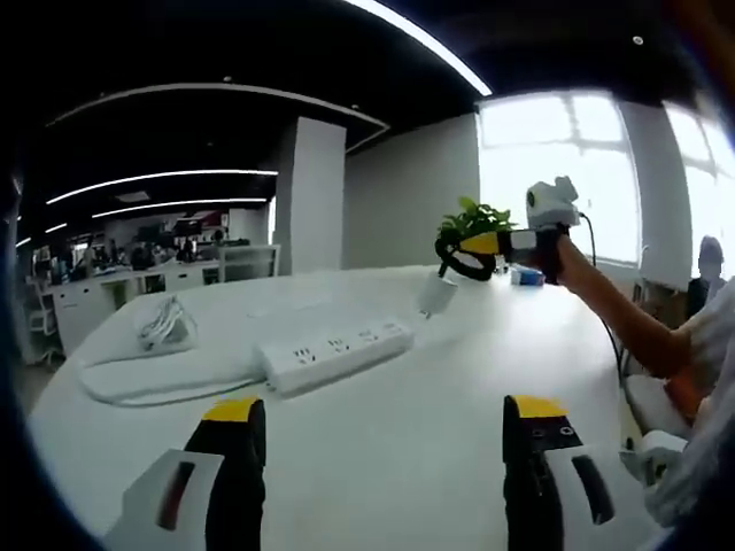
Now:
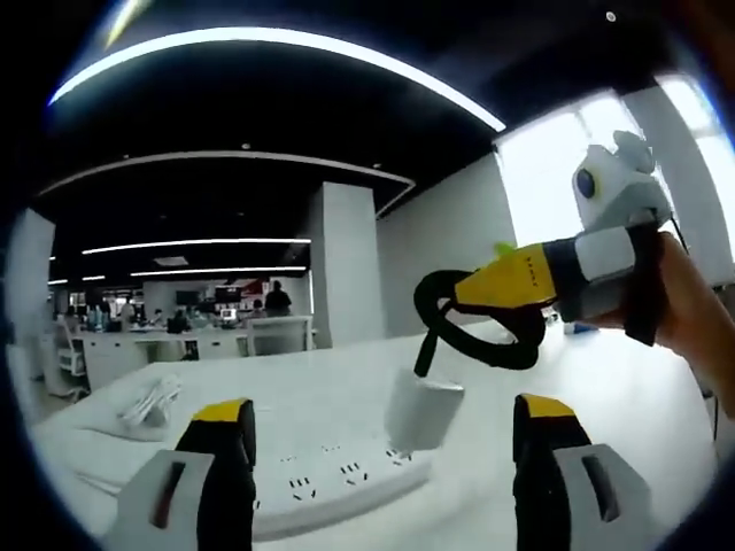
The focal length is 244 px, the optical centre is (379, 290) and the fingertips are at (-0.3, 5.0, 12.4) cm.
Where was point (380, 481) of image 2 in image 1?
[365, 348]
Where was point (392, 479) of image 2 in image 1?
[374, 346]
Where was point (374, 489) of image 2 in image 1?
[362, 352]
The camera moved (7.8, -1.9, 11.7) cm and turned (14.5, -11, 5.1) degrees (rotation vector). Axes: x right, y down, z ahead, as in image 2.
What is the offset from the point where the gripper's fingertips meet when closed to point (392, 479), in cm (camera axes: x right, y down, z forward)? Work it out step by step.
Same point in image 1: (374, 346)
Lens distortion: too large to triangulate
Depth ≈ 15.7 cm
Right of the camera ≈ 1.1 cm
Down from the camera ≈ 15.6 cm
Offset = (right, down, depth) - fingertips = (1.1, 15.6, 15.7) - (-0.3, 5.0, 12.4) = (1.4, 10.6, 3.3) cm
Would closing now pinch that exact spot? no
